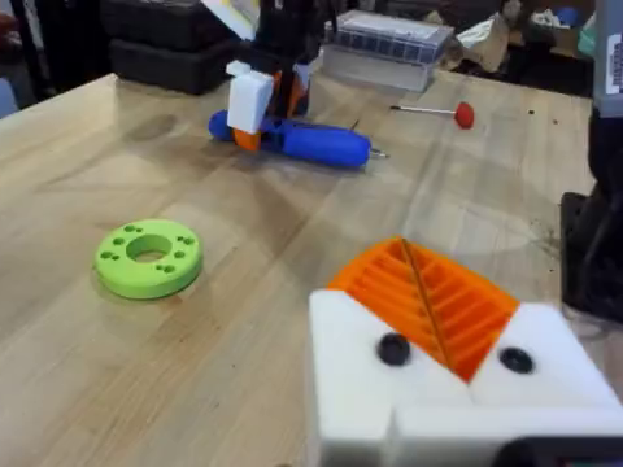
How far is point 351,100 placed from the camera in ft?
2.510

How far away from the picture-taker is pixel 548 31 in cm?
164.8

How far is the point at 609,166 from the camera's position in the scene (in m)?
0.404

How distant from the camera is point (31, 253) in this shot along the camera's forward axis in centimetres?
40.9

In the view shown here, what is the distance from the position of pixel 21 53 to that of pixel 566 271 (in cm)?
258.3

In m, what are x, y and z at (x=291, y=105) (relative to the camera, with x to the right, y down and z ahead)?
(-0.026, -0.161, 0.595)

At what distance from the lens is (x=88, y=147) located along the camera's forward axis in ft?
1.868

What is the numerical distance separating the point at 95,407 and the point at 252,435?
10.4cm

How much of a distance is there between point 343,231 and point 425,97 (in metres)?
0.418

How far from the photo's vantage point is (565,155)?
2.178 feet

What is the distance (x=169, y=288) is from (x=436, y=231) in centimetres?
27.4

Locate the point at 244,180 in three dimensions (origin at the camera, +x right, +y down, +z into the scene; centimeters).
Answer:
(-7.7, -6.0, 54.0)

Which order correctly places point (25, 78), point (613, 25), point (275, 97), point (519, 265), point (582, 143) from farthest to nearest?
point (25, 78)
point (582, 143)
point (275, 97)
point (519, 265)
point (613, 25)

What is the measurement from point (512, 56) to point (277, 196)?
1471 millimetres

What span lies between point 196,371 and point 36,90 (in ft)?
7.958

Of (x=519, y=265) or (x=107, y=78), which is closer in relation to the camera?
(x=519, y=265)

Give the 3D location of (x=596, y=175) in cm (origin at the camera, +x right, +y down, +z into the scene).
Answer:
(24.6, -5.0, 42.2)

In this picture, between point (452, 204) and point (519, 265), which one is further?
point (452, 204)

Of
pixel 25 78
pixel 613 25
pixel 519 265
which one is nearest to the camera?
pixel 613 25

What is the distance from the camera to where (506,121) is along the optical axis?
747 mm

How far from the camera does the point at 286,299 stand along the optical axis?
0.395 m

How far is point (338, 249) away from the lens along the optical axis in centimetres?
45.4

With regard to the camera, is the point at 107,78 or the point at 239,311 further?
the point at 107,78
